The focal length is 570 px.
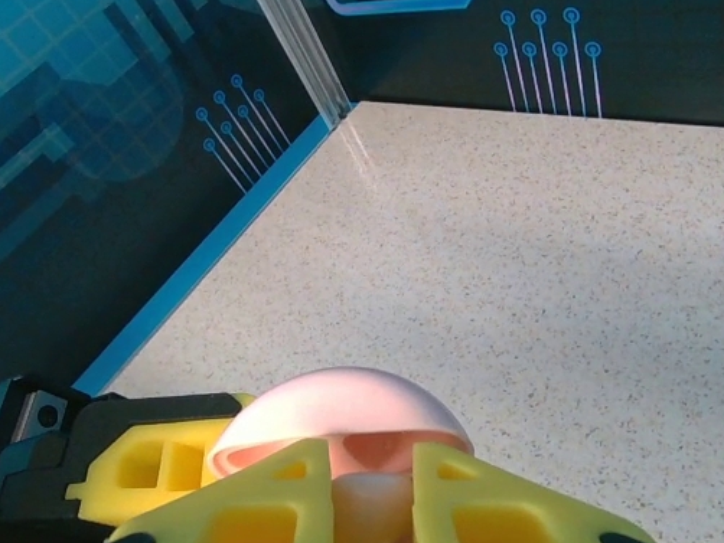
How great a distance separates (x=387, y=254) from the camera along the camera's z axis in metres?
0.64

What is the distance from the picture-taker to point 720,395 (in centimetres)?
40.8

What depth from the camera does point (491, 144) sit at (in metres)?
0.69

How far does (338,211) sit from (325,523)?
2.200ft

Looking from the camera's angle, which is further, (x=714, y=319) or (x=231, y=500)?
(x=714, y=319)

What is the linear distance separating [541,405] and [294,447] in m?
0.41

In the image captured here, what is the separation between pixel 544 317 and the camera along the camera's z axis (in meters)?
0.51

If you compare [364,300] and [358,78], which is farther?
[358,78]

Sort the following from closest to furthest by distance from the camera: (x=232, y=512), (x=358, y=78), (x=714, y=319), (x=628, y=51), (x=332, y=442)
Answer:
(x=232, y=512), (x=332, y=442), (x=714, y=319), (x=628, y=51), (x=358, y=78)

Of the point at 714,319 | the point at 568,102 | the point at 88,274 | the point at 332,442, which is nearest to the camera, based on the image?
the point at 332,442

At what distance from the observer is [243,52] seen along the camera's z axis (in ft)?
2.61

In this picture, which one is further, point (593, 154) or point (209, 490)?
point (593, 154)

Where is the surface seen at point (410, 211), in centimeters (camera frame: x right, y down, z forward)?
(5.7, -7.2, 67.2)

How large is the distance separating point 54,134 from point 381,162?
398 millimetres

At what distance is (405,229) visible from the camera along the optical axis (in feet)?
2.15

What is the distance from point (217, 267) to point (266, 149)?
221mm

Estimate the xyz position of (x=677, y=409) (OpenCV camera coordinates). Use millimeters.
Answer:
(233, 102, 414)

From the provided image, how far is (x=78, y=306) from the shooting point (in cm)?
71.6

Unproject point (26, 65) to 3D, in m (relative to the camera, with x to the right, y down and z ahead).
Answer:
(-0.366, -0.225, 0.609)

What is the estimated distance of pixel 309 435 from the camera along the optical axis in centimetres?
9.5

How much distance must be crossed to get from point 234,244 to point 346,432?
70.2 cm

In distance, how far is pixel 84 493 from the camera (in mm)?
116

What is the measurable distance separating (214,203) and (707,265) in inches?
24.61
